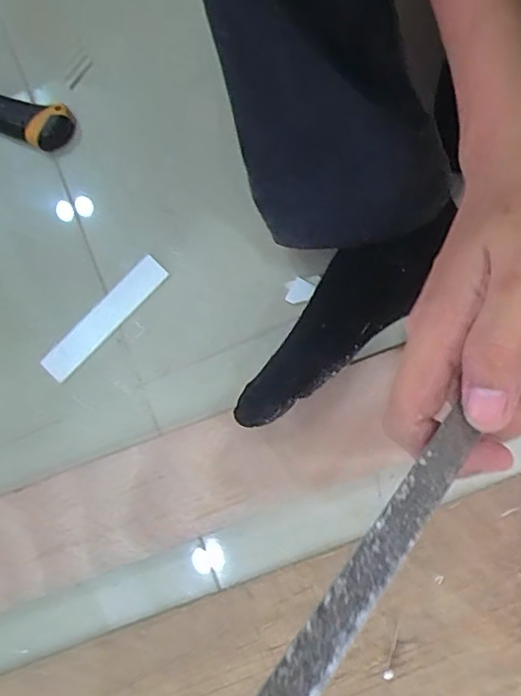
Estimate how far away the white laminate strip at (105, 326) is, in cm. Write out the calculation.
Endpoints: (159, 263), (49, 374)
Real size ≈ 13.0 cm
Size in pixels = √((159 − 49)² + (374 − 263)²) = 156 px
Focal length ≈ 550 px
Distance from the camera = focal length × real size / size in pixels = 550 × 13.0 / 156 = 45.8 cm
